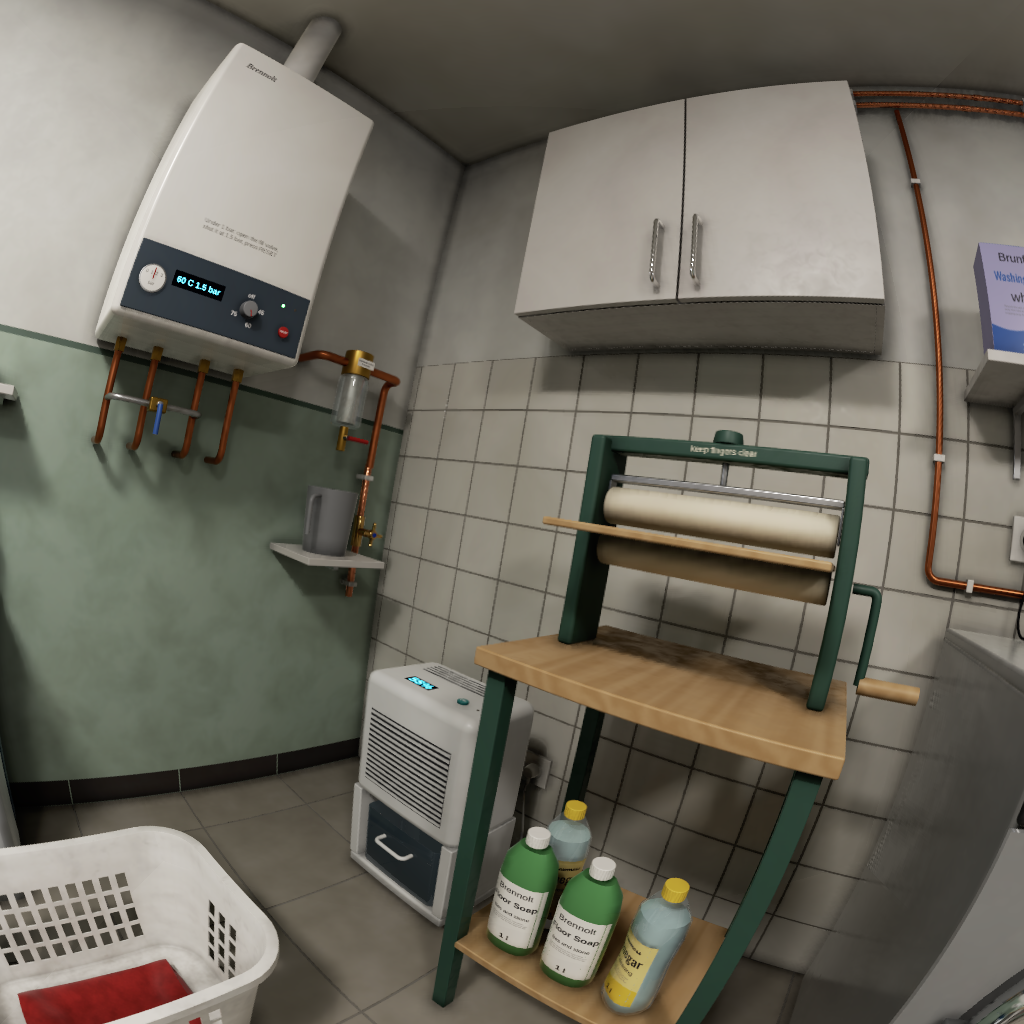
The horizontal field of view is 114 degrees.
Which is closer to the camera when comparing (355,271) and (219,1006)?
(219,1006)

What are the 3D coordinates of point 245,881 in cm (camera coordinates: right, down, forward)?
(-60.4, 83.7, 85.0)

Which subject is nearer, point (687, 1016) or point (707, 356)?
point (687, 1016)

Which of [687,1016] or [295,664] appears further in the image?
[295,664]

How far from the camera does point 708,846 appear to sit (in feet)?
2.989

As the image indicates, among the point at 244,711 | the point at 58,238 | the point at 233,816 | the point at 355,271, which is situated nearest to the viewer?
the point at 58,238

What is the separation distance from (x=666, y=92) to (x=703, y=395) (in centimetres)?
94.4

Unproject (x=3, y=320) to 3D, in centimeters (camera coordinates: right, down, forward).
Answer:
(-107.2, -40.4, 65.4)

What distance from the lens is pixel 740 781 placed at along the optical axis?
901mm

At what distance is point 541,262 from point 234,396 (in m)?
0.764

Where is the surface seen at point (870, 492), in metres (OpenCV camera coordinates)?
(0.687, -0.037, 0.825)

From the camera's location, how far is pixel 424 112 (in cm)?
133.2

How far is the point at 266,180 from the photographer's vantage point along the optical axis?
2.725 ft

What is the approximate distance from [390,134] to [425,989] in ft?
7.446

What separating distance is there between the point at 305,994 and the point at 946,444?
61.83 inches

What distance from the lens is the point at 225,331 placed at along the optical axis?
0.843m

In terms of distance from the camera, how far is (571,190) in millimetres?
1027

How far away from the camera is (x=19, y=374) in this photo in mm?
712

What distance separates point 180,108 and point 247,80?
1.054ft

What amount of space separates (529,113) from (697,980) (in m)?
2.171

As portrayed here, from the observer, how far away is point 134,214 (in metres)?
0.838

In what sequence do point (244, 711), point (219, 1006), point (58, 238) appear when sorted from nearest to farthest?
point (219, 1006) < point (58, 238) < point (244, 711)

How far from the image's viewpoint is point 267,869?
918mm
